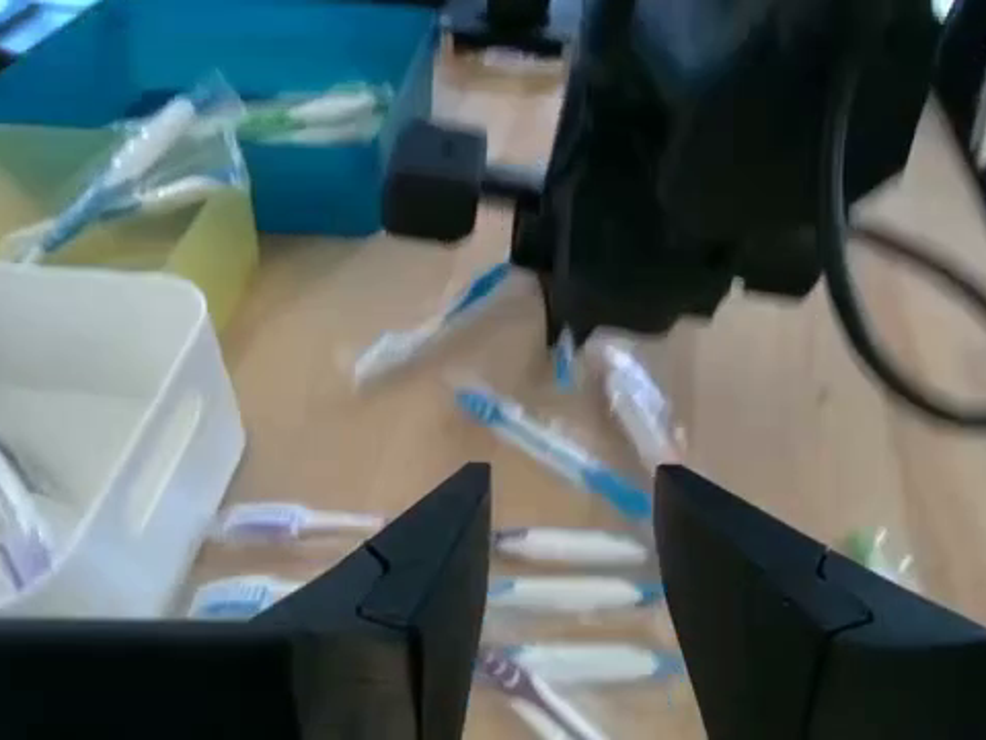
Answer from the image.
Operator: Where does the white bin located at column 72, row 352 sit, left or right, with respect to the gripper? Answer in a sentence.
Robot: The white bin located at column 72, row 352 is positioned to the gripper's left.
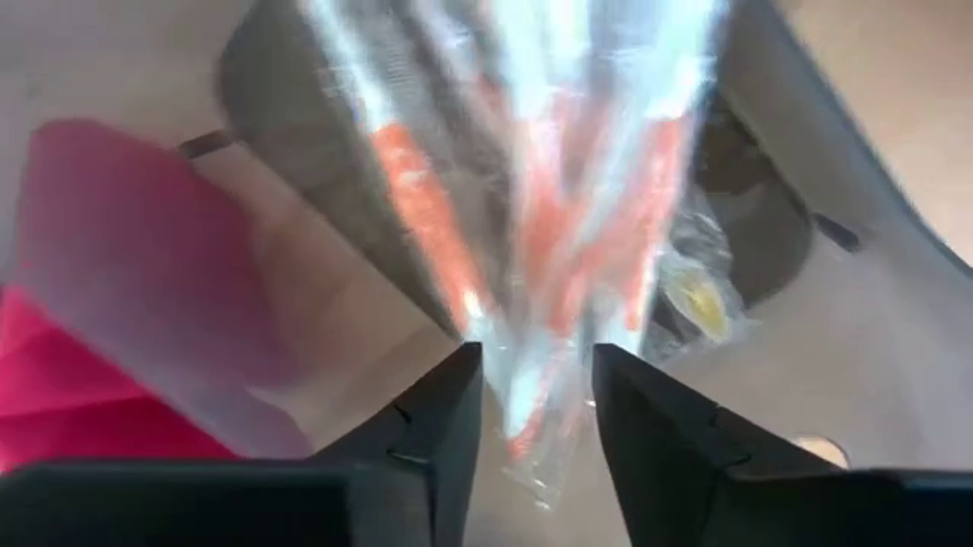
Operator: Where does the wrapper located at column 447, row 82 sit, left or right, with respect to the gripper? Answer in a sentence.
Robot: The wrapper located at column 447, row 82 is positioned to the gripper's left.
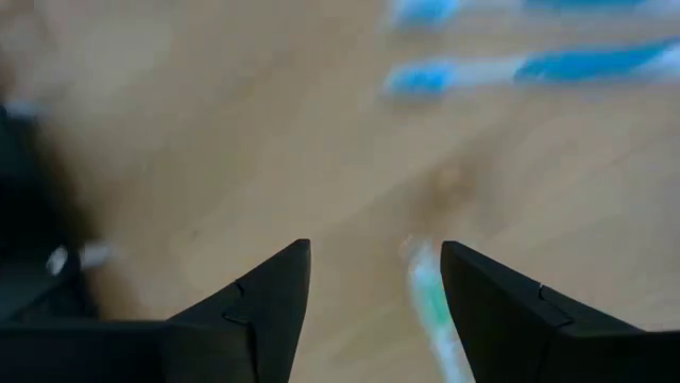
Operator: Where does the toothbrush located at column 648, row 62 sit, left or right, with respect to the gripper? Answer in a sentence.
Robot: The toothbrush located at column 648, row 62 is positioned to the gripper's right.
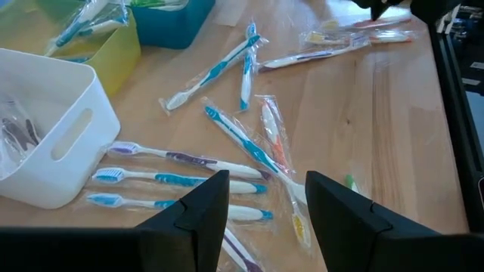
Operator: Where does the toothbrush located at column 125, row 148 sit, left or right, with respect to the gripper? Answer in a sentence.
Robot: The toothbrush located at column 125, row 148 is positioned to the gripper's left.
